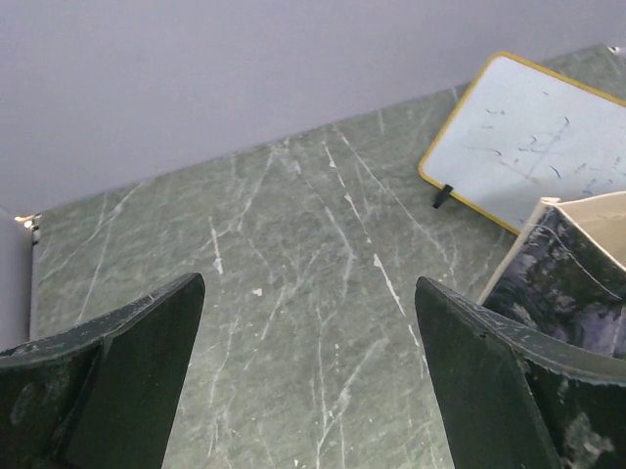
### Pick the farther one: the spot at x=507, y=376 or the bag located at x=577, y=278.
The bag located at x=577, y=278.

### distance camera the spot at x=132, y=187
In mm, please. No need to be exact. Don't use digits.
Six hundred sixty-one millimetres.

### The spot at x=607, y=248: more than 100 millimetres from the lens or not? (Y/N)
Y.

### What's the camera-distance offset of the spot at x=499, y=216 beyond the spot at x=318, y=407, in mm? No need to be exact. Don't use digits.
Seventy-five millimetres.

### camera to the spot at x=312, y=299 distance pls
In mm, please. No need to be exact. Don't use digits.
Five hundred forty-one millimetres.

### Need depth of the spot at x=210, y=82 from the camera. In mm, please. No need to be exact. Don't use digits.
Five hundred fifty-four millimetres.

